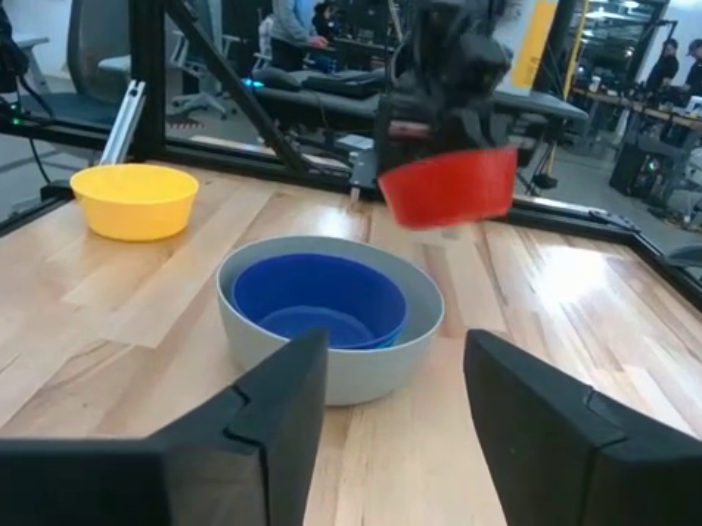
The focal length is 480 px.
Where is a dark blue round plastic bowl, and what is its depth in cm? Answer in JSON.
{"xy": [300, 290], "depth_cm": 38.0}
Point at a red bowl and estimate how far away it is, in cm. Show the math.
Position in the image: (447, 189)
Opposite edges: (387, 200), (513, 177)
Size in pixels = √((513 - 387)² + (200 - 177)²) = 128 px
Physical size ≈ 9.8 cm
Depth = focal length · physical size / size in pixels = 480 · 9.8 / 128 = 36.8 cm
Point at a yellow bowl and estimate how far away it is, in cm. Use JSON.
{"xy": [123, 189], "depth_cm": 51.8}
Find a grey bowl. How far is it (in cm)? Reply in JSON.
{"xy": [369, 372], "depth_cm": 28.9}
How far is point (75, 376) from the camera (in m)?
0.297
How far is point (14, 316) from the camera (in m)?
0.339
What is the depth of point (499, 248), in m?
0.614
